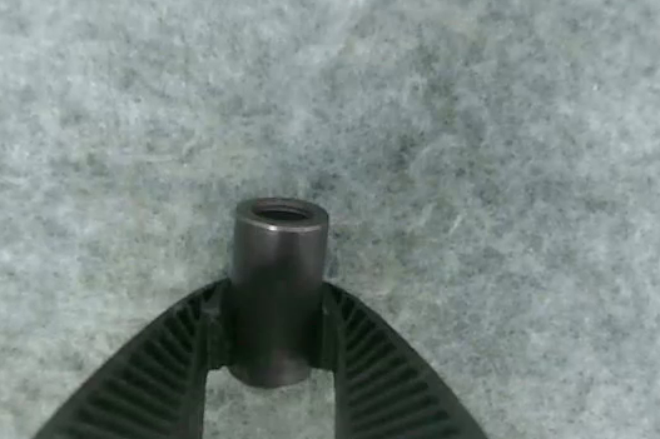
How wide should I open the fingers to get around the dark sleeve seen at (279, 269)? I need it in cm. Looks like 2.0 cm.
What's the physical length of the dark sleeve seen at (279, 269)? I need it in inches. I'd say 1.7 in.
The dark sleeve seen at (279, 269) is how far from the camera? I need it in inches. 4.5 in or so.
